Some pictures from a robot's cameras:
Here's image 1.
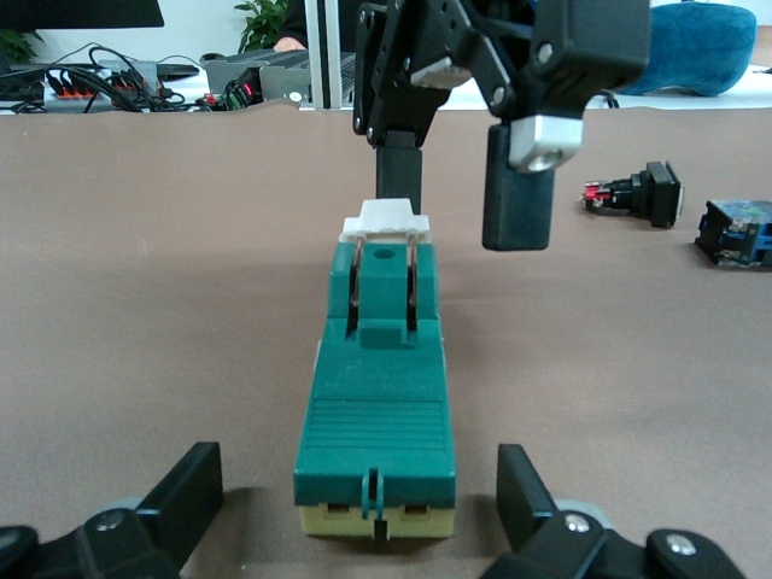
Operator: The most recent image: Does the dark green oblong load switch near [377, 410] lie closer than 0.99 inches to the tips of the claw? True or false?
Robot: false
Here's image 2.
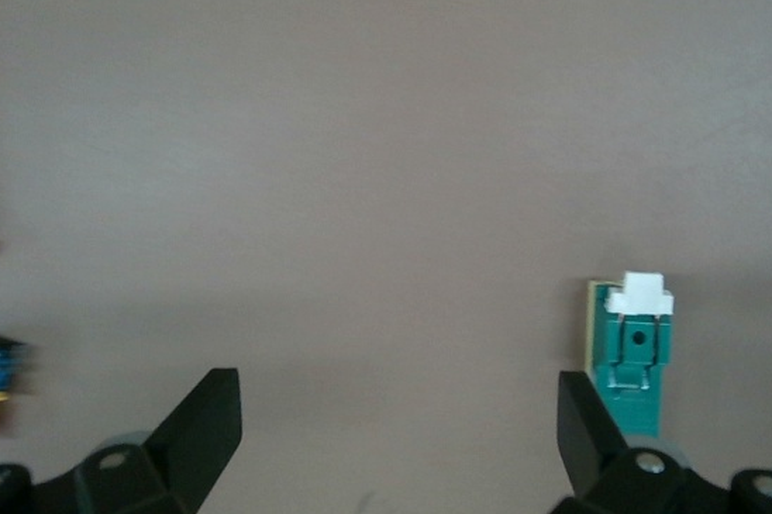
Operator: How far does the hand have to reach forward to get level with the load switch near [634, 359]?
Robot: around 7.2 inches
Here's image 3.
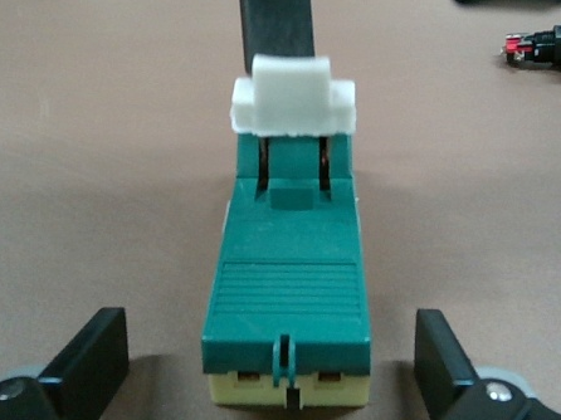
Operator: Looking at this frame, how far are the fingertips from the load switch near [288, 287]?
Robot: around 1.6 inches
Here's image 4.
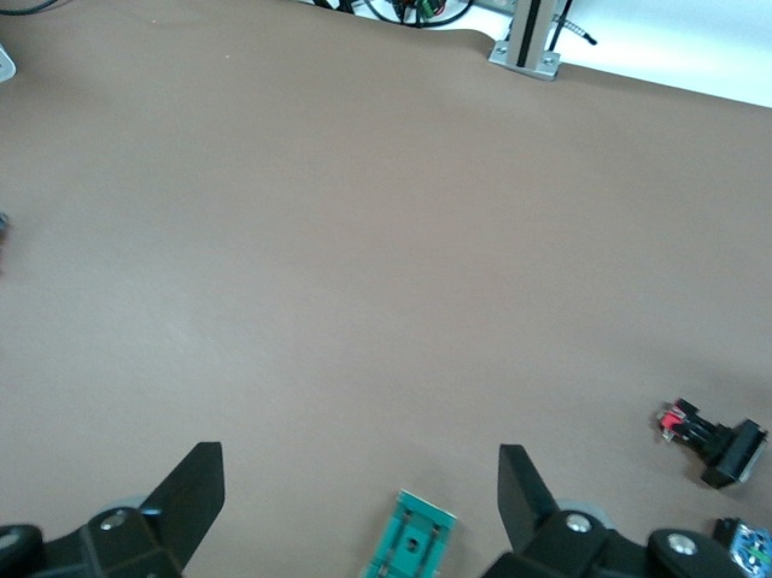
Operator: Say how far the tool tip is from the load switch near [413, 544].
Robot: around 7.3 inches
